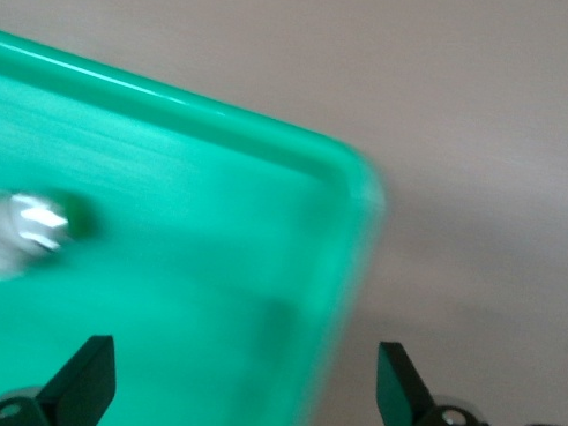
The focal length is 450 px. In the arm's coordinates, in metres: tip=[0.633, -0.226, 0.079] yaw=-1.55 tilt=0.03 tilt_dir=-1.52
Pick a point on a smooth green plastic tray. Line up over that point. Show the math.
Smooth green plastic tray: at (221, 264)
Spot straight below the gripper: (252, 298)
Error right in the picture: about -0.017 m
Error up in the picture: about 0.019 m
Picture right, in the arm's axes = (cos(yaw), sin(yaw)) = (cos(-1.55), sin(-1.55)) = (0.021, -1.000)
Picture up, in the arm's axes = (-sin(yaw), cos(yaw)) = (1.000, 0.021)
Move = error right * picture right + error up * picture up = -0.017 * (0.021, -1.000) + 0.019 * (1.000, 0.021) = (0.019, 0.017) m
New position = tip + move = (0.633, -0.226) + (0.019, 0.017) = (0.652, -0.209) m
Distance to move = sqrt(0.019^2 + 0.017^2) = 0.025 m
Lined up to begin with (within 0.02 m)? 0.025 >= 0.02, so no
